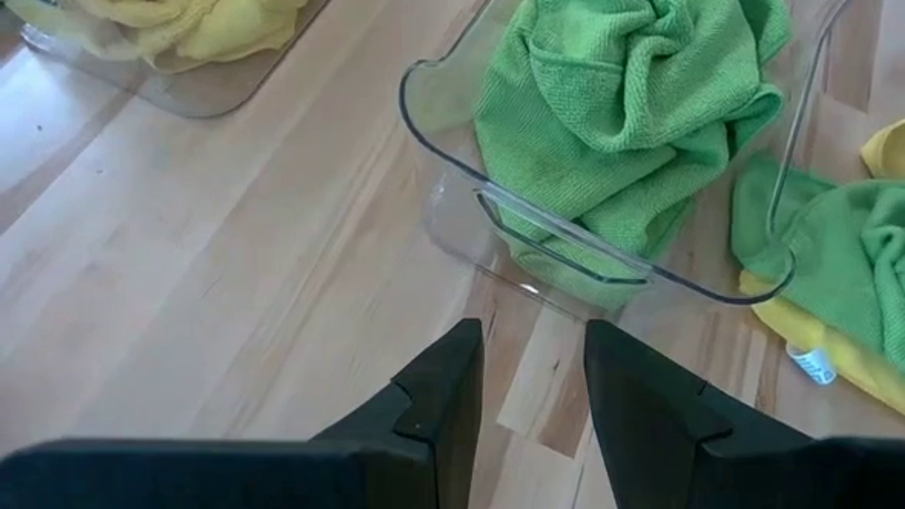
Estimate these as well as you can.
- Which way should the camera turn, right or left, for the yellow cloth located at (898, 154) to still be visible after whatever is at the centre of the current view has left the frame?
- right
- Of the right or left border of the picture, which does the green microfiber towel located at (864, 230) sit nearer to?
- right
